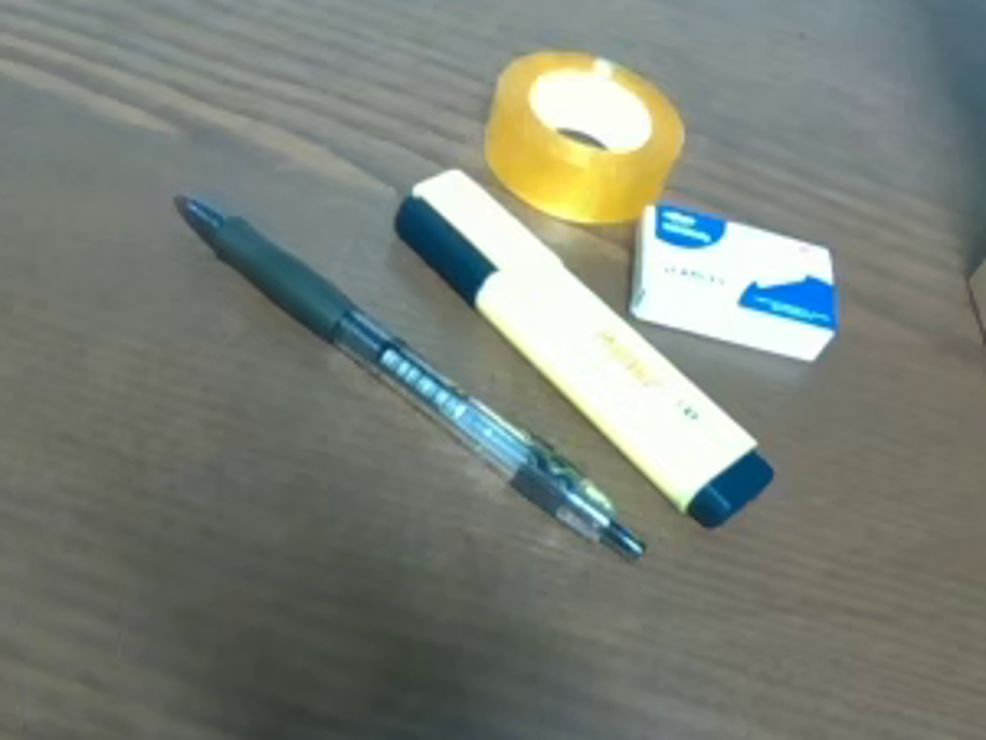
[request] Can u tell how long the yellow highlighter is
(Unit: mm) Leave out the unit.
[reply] 116
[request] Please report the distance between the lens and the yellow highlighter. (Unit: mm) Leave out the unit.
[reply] 255
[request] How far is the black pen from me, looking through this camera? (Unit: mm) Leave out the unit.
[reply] 255
